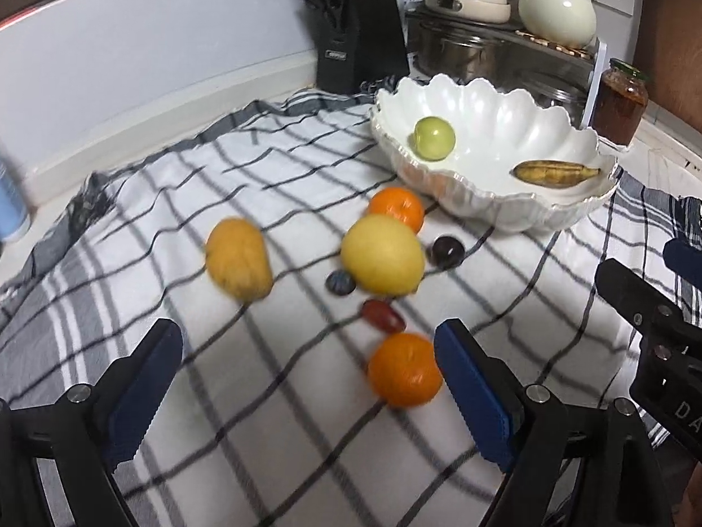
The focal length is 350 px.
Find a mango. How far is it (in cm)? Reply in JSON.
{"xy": [239, 259], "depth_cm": 24.6}
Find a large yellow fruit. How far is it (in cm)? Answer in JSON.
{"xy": [383, 259], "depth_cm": 22.3}
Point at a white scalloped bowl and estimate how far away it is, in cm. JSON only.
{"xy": [510, 209], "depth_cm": 23.3}
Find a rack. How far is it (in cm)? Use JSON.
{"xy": [509, 35], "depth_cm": 45.8}
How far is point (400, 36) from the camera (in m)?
0.52
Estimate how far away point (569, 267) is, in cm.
24.9
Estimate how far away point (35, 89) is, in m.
0.31
